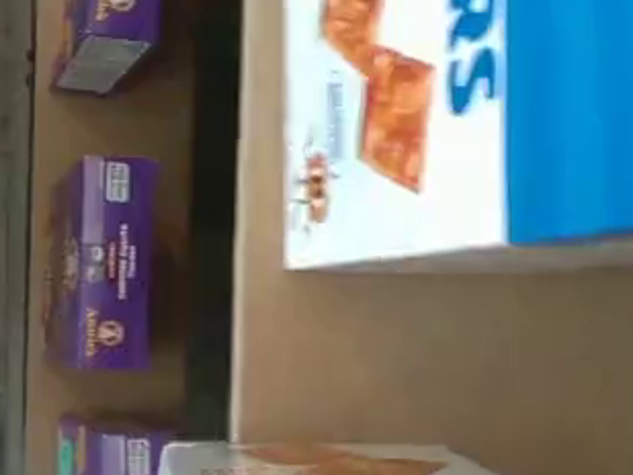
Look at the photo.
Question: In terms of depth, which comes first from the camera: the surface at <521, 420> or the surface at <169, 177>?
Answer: The surface at <521, 420>.

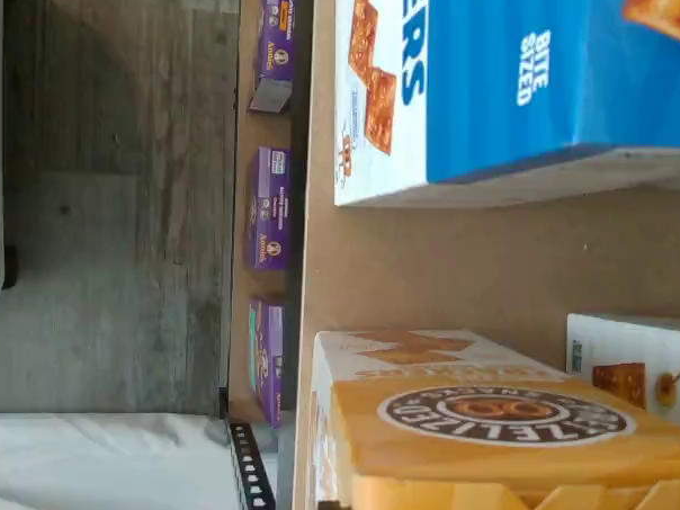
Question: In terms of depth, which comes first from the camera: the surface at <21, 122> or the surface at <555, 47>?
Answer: The surface at <555, 47>.

